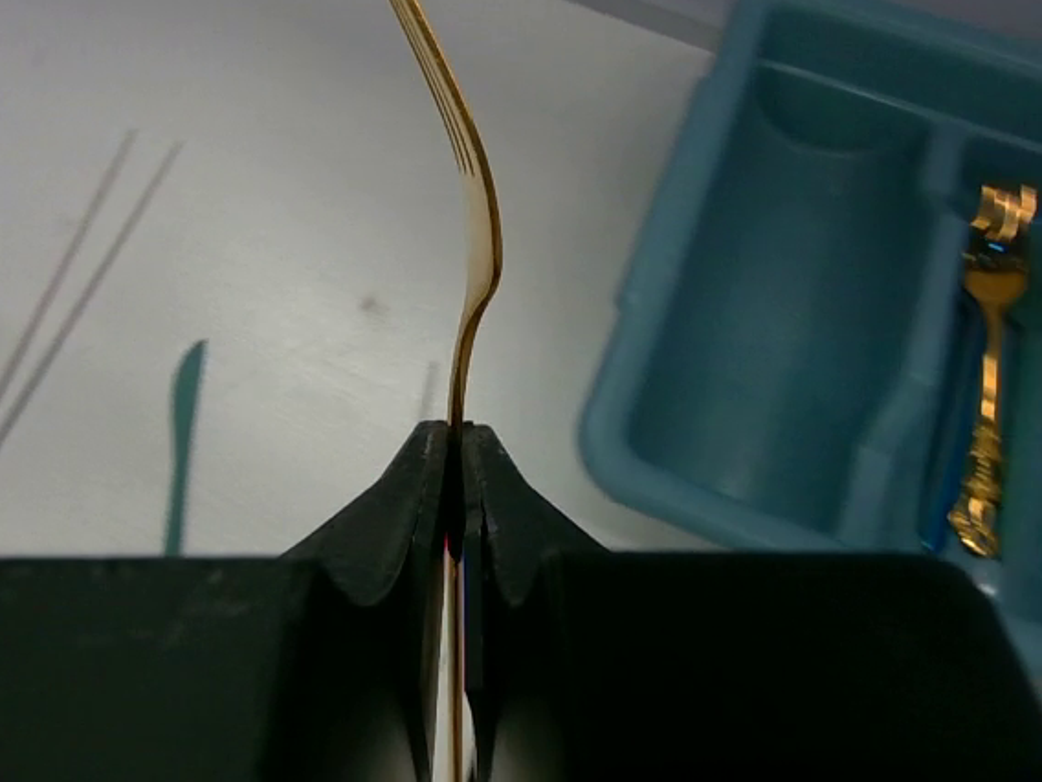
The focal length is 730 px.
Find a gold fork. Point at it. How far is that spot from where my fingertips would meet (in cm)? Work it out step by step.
Where the fingertips would meet: pixel (452, 440), depth ≈ 14.9 cm
Gold fork: pixel (998, 250), depth ≈ 39.6 cm
Forward = object depth - fingertip depth = 39.6 - 14.9 = 24.7 cm
Right of the fingertips ≈ 30.3 cm
Down from the fingertips ≈ -7.0 cm
Straight-line distance = sqrt(forward^2 + right^2 + down^2) = sqrt(24.7^2 + 30.3^2 + (-7.0)^2) = 39.7 cm
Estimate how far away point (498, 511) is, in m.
0.10
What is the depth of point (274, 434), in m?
0.39
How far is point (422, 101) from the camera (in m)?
0.46
